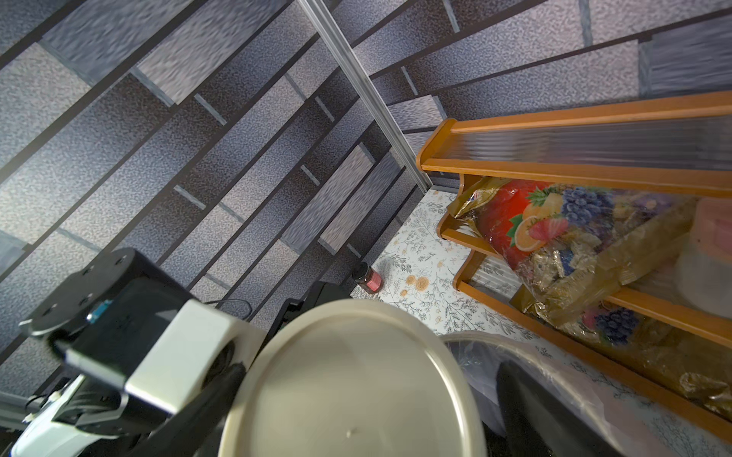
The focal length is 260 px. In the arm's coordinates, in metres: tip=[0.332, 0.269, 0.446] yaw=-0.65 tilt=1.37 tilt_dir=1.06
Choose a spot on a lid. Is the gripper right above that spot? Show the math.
Lid: at (397, 386)
Where the gripper would land: (375, 379)
Offset right in the picture ≈ 0.006 m
Offset up in the picture ≈ -0.002 m
Picture right, in the arm's axes = (cos(yaw), sin(yaw)) = (cos(-0.65), sin(-0.65)) = (0.796, -0.605)
Picture up, in the arm's axes = (-sin(yaw), cos(yaw)) = (0.605, 0.796)
Move = offset right × picture right + offset up × picture up = 0.006 × (0.796, -0.605) + (-0.002) × (0.605, 0.796) = (0.004, -0.005) m
Target = tip + move = (0.332, 0.269) + (0.004, -0.005) = (0.336, 0.264) m
Length of the move = √(0.004² + (-0.005)²) = 0.006 m
Lined up (within 0.02 m)? 0.006 < 0.02, so yes
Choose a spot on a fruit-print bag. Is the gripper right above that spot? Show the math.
Fruit-print bag: at (578, 238)
Where the gripper would land: (375, 379)
Offset right in the picture ≈ 0.145 m
Offset up in the picture ≈ 0.193 m
Picture right, in the arm's axes = (cos(yaw), sin(yaw)) = (cos(-0.65), sin(-0.65)) = (0.796, -0.605)
Picture up, in the arm's axes = (-sin(yaw), cos(yaw)) = (0.605, 0.796)
Move = offset right × picture right + offset up × picture up = 0.145 × (0.796, -0.605) + 0.193 × (0.605, 0.796) = (0.232, 0.066) m
Target = tip + move = (0.332, 0.269) + (0.232, 0.066) = (0.564, 0.335) m
Length of the move = √(0.232² + 0.066²) = 0.241 m
Lined up (within 0.02 m)? 0.241 ≥ 0.02, so no
